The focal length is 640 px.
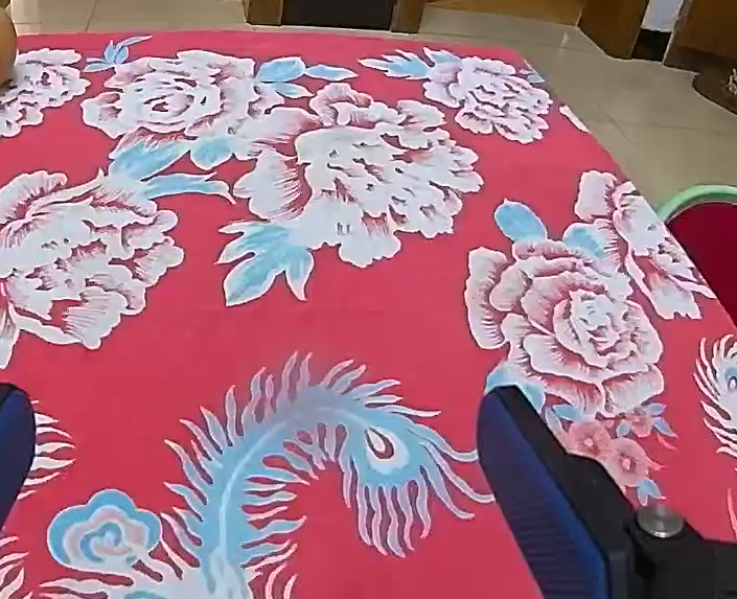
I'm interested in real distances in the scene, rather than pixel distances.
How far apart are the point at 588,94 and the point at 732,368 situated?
5.716ft

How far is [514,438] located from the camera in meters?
0.106

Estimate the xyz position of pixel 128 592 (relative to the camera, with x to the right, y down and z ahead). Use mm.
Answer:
(-74, 98, 184)

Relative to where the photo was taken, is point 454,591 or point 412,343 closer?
point 454,591

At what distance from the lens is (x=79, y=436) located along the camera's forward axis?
218mm

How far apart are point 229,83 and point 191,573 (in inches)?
13.11

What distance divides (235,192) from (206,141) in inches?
2.07

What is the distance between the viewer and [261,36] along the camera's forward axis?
1.579 feet

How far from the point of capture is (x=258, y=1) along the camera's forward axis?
5.696 feet

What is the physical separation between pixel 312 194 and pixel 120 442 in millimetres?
178

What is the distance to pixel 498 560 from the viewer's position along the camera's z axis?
0.724ft

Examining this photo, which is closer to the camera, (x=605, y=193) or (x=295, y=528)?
(x=295, y=528)

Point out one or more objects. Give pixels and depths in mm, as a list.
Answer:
- floral tablecloth (186, 280): 286 mm

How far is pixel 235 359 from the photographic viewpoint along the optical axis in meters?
0.260

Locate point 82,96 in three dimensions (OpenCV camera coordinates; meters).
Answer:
(-0.188, -0.133, 0.379)

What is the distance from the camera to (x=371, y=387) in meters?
0.265

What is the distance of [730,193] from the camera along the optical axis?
1.581ft

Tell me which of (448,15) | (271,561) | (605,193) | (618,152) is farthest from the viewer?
(448,15)
